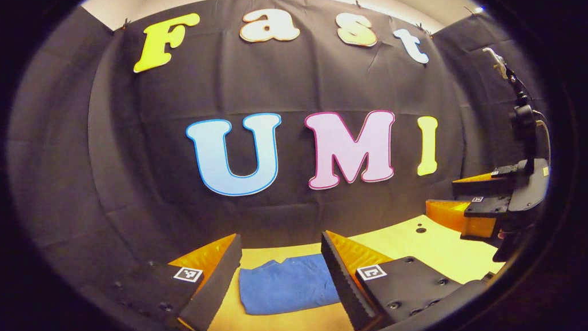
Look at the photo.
the point at x=189, y=133 vs the point at x=265, y=214 nearer	the point at x=189, y=133
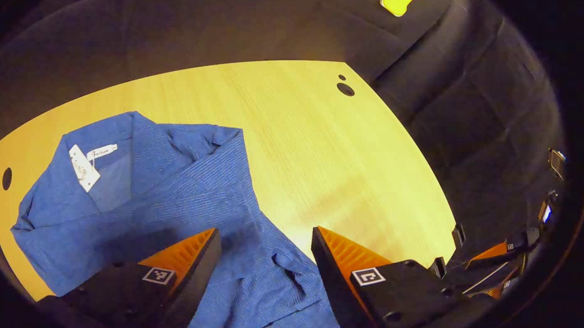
the point at x=391, y=255 vs the point at x=238, y=182 nearer	the point at x=238, y=182
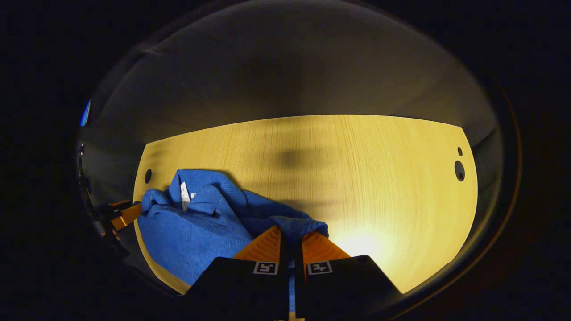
the point at x=392, y=121 vs the point at x=351, y=198 nearer	the point at x=351, y=198
